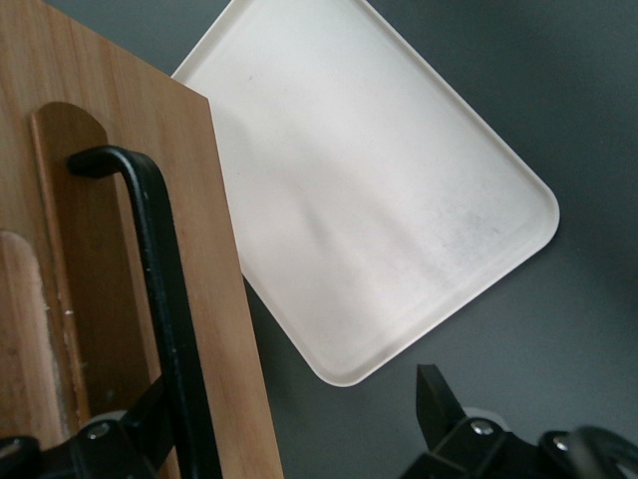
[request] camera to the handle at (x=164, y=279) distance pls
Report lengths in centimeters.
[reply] 12.1 cm
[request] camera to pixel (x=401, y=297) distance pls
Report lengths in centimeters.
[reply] 36.0 cm
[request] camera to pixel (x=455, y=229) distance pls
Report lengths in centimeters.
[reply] 34.1 cm
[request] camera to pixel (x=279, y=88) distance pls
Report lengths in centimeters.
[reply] 39.3 cm
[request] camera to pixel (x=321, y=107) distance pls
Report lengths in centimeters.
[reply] 37.9 cm
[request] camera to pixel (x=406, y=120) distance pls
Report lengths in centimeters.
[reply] 35.2 cm
